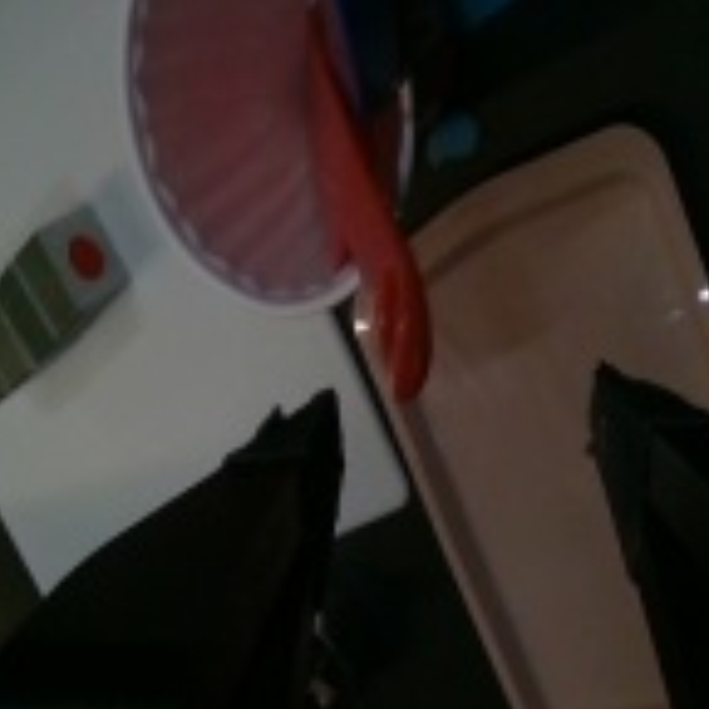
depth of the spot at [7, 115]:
42 centimetres
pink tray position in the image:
[553, 489]
